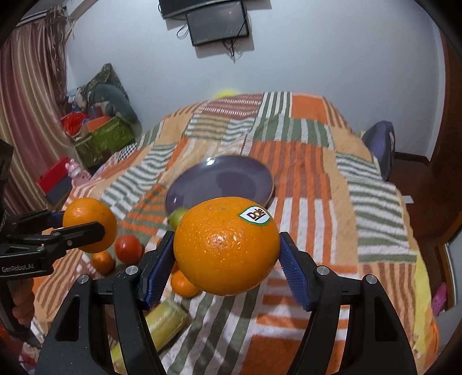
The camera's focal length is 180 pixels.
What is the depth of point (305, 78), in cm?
96.8
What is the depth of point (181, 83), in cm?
117.5
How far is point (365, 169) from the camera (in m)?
0.320
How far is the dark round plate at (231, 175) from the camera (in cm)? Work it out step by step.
True size ≈ 19.4 cm
Opposite edges: (169, 187), (272, 178)
Apparent size = √((272 - 169)² + (187 - 178)²) = 103 px
Distance from the camera = focal length · true size / apparent size = 180 · 19.4 / 103 = 33.9 cm
